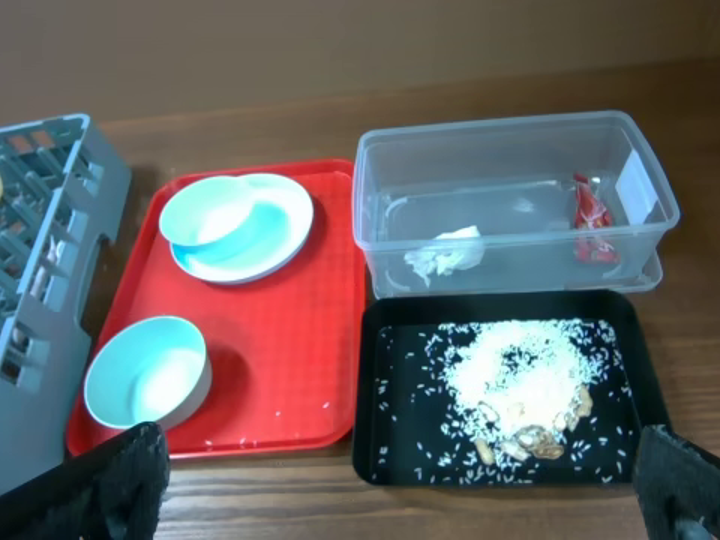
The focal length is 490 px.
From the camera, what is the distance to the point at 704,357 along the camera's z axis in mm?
447

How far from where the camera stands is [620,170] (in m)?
0.550

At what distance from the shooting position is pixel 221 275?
1.943 ft

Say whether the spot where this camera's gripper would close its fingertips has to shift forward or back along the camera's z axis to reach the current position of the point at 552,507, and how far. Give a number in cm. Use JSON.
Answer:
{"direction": "forward", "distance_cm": 29.9}

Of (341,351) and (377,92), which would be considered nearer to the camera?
(341,351)

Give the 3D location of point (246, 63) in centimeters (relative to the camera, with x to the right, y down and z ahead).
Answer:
(-17.8, -32.8, 78.7)

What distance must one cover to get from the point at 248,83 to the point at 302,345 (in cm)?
49.5

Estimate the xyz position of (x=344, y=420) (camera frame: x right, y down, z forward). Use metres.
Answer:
(-0.014, 0.145, 0.471)

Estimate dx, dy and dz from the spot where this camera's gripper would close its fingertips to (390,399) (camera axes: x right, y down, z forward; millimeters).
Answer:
(23, 92, 381)

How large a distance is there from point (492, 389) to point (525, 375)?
0.036 meters

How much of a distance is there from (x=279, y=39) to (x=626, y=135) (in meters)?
0.521

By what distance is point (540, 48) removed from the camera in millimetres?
744

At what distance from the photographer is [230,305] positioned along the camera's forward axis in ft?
1.903

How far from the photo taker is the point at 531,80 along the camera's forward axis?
0.770 meters

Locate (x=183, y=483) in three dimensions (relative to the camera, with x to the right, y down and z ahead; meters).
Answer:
(-0.162, 0.198, 0.464)

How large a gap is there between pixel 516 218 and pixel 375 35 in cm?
37.1

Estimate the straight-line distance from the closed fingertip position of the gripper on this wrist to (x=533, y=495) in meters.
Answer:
0.372

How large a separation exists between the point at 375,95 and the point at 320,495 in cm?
62.0

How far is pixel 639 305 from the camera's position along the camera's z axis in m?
0.493

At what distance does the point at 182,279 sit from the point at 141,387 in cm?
14.4

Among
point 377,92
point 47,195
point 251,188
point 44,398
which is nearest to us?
point 44,398

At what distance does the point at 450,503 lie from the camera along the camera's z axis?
411mm

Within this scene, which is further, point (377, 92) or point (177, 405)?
point (377, 92)

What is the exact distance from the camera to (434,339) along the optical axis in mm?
508

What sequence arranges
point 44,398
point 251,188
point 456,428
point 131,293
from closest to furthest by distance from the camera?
point 456,428 → point 44,398 → point 131,293 → point 251,188

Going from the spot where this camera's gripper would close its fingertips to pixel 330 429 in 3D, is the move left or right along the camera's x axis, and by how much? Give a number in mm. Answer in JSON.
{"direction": "left", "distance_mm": 35}

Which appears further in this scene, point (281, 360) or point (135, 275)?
point (135, 275)
